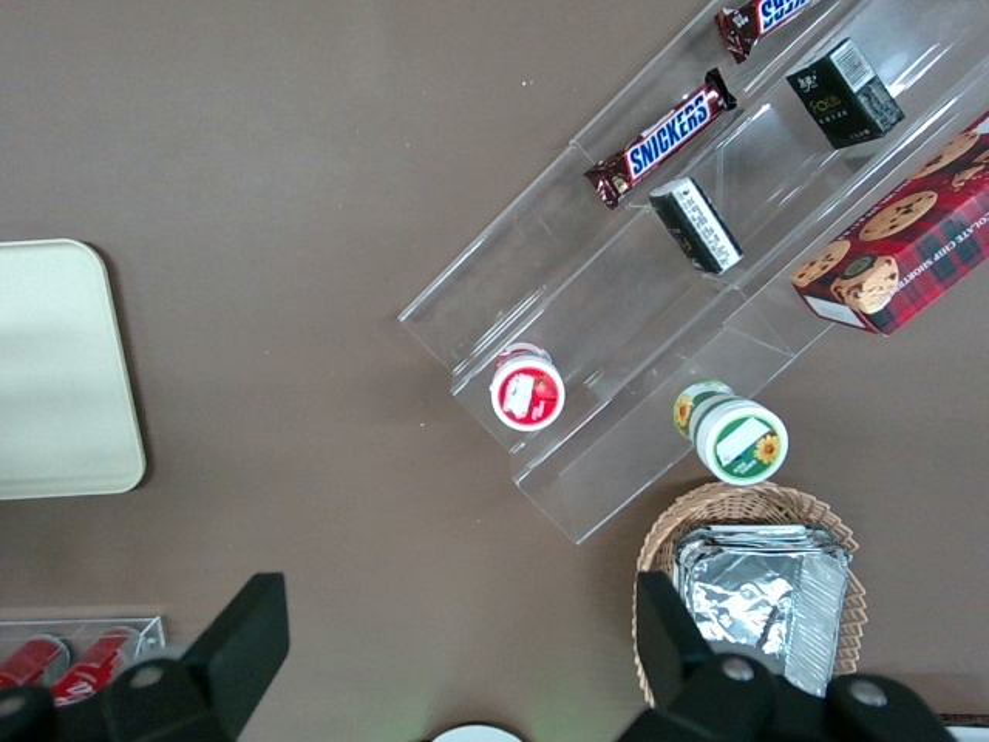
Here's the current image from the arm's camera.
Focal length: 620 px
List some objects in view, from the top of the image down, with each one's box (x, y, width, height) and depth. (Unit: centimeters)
- clear plastic tray: [400, 0, 589, 541], 60.2 cm
- chocolate bar: [584, 70, 153, 139], 48.0 cm
- chocolate bar: [649, 178, 94, 96], 40.4 cm
- white round object: [490, 352, 76, 79], 41.1 cm
- white round object: [694, 400, 94, 85], 36.9 cm
- wicker basket: [632, 482, 235, 223], 62.0 cm
- silver foil package: [674, 526, 177, 170], 58.5 cm

